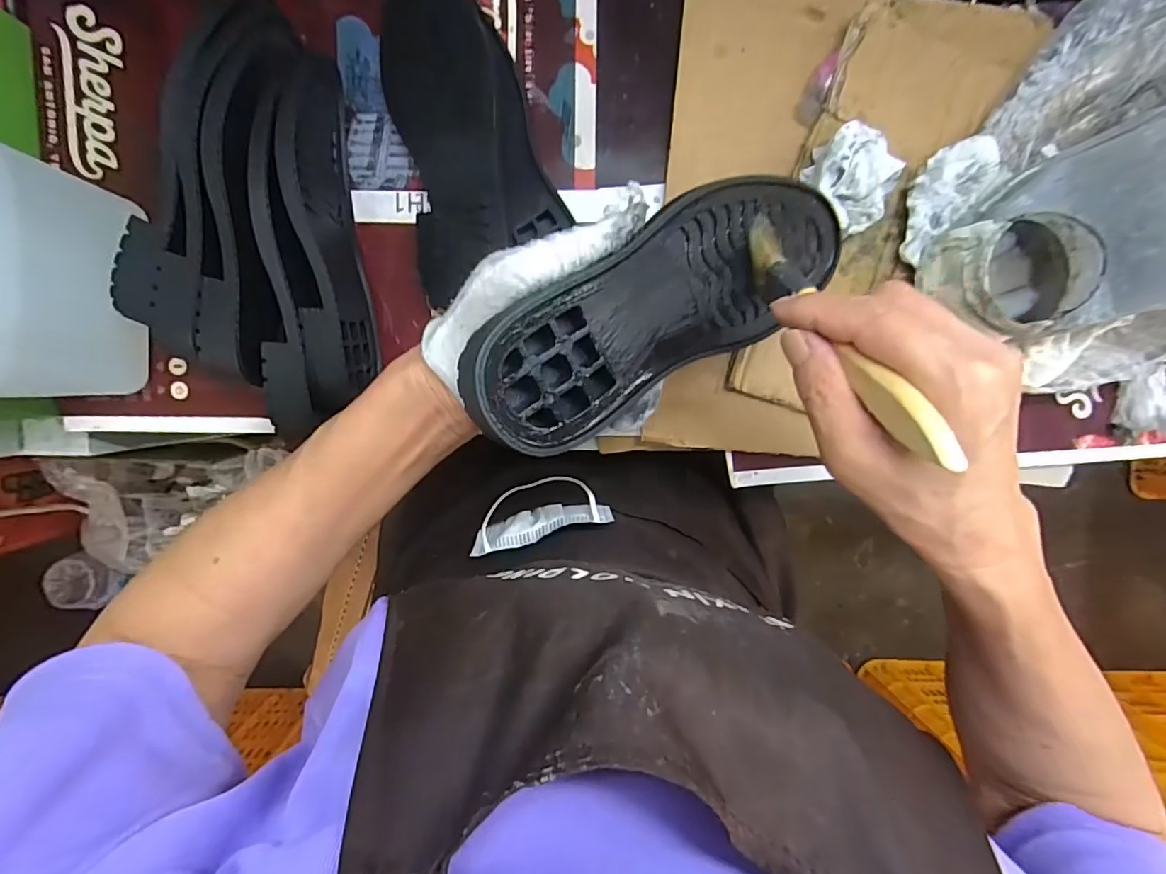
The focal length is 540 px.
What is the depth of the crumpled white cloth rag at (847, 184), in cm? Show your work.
Opposite edges: (824, 143), (883, 218)
Physical size ≈ 6.1 cm
Size in pixels = sqrt((883 - 824)^2 + (218 - 143)^2) = 95 px
Depth = focal length * physical size / size in pixels = 540 * 6.1 / 95 = 34.7 cm
